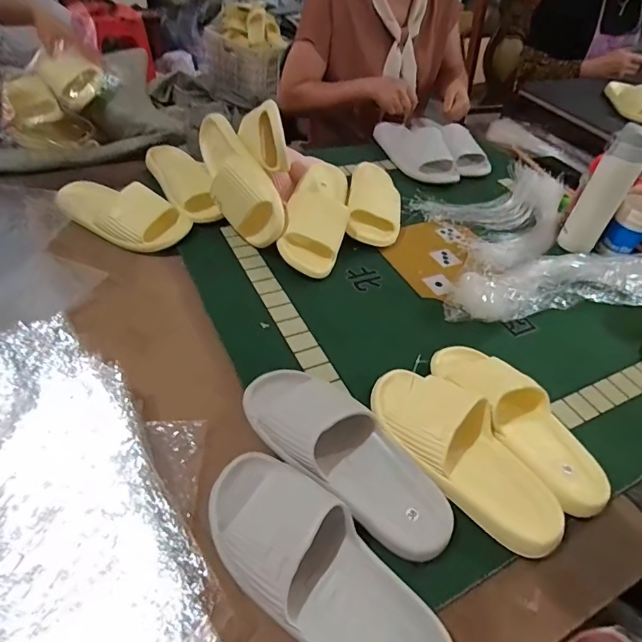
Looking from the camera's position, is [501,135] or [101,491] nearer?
[101,491]

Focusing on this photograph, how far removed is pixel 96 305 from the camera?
0.63 meters

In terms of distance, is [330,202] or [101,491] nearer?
[101,491]

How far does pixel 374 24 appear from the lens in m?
1.07

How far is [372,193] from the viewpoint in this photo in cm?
85.6

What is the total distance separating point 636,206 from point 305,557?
841 mm

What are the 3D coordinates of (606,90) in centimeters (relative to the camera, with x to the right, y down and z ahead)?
(75.9, -61.3, 120.7)

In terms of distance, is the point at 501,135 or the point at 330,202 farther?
the point at 501,135

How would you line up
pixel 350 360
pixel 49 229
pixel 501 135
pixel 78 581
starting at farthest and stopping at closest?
pixel 501 135
pixel 49 229
pixel 350 360
pixel 78 581

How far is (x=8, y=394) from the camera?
1.531 feet

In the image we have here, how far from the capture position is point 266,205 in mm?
707

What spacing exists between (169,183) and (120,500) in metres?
0.59

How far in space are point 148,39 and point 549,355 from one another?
2542 millimetres

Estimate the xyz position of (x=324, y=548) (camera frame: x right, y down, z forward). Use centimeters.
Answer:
(0.3, 20.5, 40.8)

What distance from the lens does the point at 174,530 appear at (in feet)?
1.35

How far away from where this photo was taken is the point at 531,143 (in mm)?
1178

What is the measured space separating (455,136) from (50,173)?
84.0 cm

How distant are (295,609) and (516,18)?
2.14 meters

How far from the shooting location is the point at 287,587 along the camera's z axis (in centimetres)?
38.3

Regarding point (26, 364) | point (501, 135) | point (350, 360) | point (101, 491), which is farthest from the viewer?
point (501, 135)

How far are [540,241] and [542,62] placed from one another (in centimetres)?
94.5

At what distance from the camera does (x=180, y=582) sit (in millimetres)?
381

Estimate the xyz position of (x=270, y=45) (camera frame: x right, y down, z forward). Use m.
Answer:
(-0.266, -1.458, 2.401)
